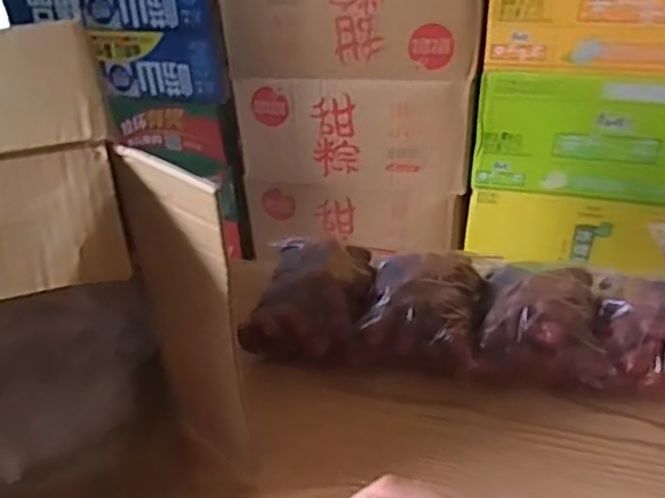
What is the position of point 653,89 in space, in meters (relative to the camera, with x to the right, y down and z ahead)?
(0.473, -0.232, 1.014)

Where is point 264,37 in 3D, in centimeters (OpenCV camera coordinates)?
(-11.3, -34.1, 110.2)

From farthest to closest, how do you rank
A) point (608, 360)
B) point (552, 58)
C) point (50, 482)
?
point (552, 58) → point (608, 360) → point (50, 482)

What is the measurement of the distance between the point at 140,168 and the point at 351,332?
0.253 metres

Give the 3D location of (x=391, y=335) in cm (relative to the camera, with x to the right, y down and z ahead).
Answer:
(5.1, 7.6, 57.3)

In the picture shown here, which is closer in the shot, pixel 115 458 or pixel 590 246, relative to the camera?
pixel 115 458

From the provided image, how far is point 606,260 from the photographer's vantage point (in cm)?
116.1

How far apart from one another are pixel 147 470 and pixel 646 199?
0.921m

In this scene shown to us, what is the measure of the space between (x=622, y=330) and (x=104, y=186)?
1.398ft

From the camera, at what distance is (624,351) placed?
542 millimetres

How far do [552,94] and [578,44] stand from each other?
77mm

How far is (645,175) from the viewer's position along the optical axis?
1080 mm

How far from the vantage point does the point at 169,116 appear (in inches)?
49.42

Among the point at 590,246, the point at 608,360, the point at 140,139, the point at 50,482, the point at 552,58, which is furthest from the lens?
the point at 140,139

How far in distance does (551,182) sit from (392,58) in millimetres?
332

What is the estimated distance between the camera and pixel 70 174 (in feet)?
1.300

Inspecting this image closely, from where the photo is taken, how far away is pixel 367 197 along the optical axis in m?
1.221

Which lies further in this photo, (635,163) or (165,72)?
(165,72)

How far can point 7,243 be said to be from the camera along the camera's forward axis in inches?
14.45

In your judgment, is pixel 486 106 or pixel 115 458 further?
pixel 486 106

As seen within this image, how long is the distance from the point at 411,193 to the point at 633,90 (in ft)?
1.241

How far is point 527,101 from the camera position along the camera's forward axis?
1.065 metres

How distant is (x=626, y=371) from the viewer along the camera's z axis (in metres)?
0.535
